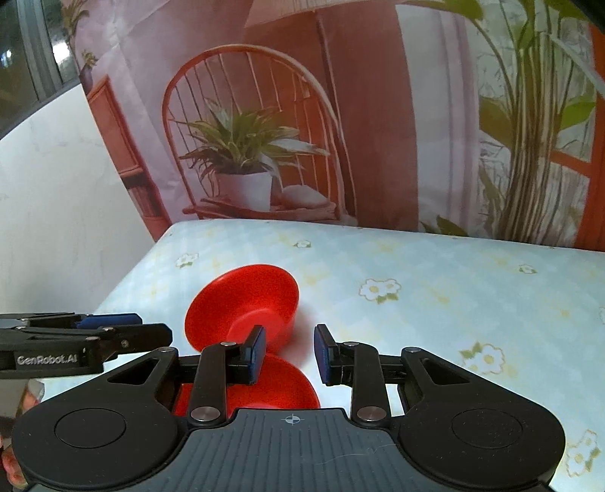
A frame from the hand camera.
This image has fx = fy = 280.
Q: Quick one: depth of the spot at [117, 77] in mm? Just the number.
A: 483
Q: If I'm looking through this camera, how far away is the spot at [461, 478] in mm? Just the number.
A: 33
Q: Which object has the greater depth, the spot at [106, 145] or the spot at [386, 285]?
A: spot at [106, 145]
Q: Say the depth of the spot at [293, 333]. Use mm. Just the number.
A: 286
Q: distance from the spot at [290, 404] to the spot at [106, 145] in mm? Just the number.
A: 881
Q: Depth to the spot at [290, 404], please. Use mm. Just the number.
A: 190
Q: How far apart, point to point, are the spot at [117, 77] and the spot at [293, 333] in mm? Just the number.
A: 709
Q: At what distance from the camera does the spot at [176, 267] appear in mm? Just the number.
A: 441
